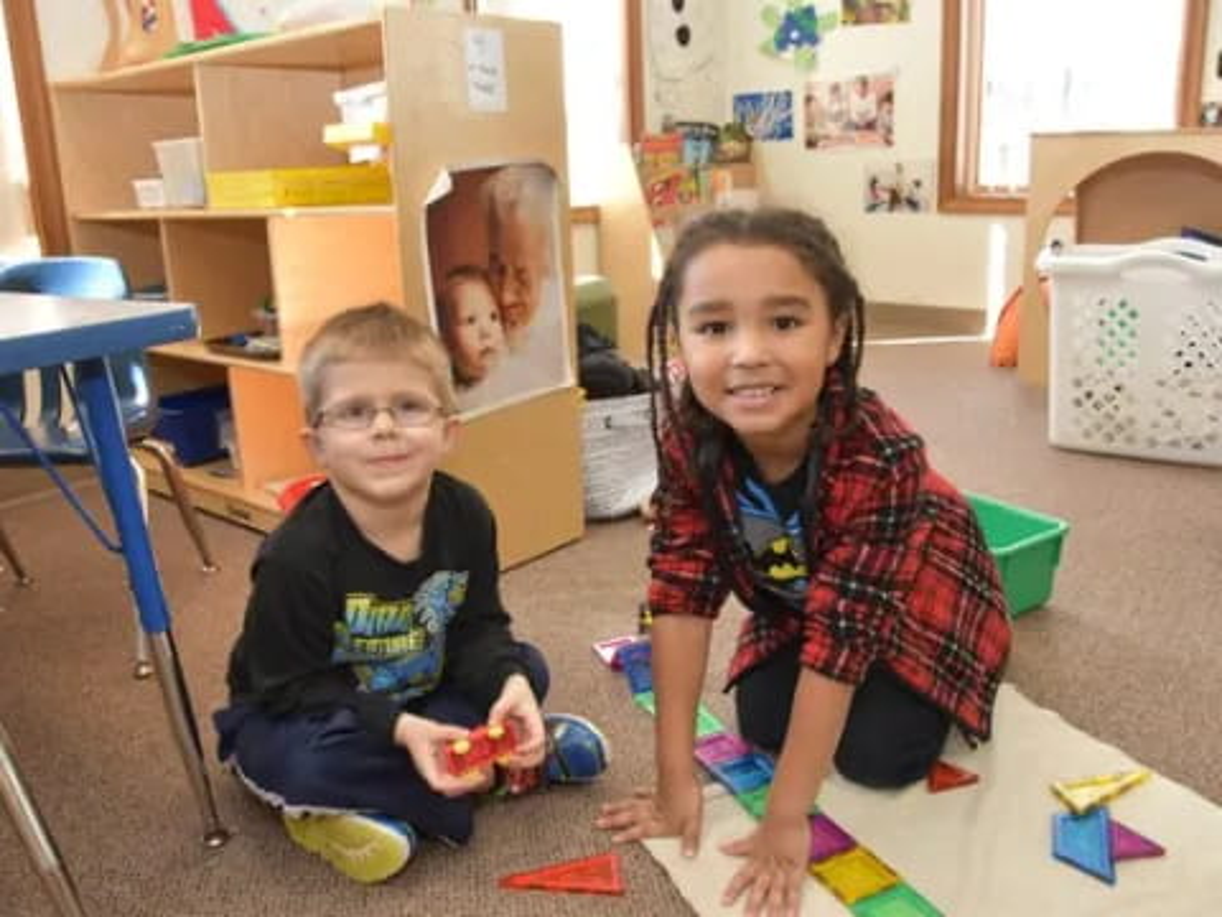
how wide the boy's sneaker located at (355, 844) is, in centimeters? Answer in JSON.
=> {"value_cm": 7.1}
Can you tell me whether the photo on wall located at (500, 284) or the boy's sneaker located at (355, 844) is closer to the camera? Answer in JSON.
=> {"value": "boy's sneaker"}
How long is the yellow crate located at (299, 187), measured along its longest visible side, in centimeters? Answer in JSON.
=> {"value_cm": 28.9}
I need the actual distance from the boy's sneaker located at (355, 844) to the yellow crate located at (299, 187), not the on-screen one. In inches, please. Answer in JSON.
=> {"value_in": 48.1}
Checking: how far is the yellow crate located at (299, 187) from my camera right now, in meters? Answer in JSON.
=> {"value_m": 2.850}
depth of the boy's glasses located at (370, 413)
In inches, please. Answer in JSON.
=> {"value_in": 80.0}
